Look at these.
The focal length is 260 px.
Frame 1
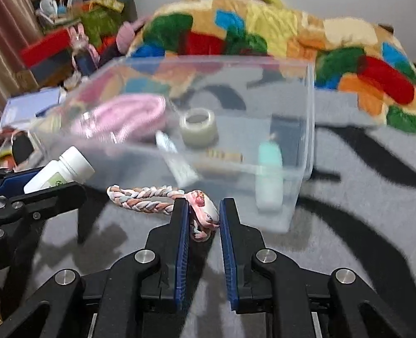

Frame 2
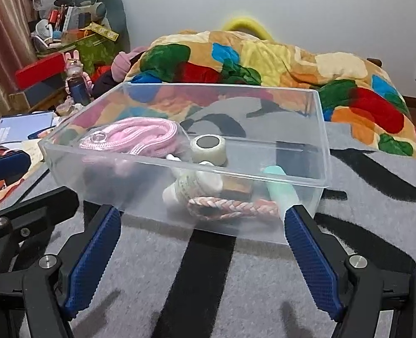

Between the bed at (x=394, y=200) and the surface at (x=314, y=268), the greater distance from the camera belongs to the bed at (x=394, y=200).
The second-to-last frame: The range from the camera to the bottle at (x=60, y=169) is 15.6 cm.
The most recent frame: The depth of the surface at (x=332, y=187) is 24.2 cm.
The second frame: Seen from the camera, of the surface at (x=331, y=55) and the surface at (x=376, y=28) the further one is the surface at (x=376, y=28).
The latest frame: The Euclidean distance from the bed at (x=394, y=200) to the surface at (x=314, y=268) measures 19.7 cm.
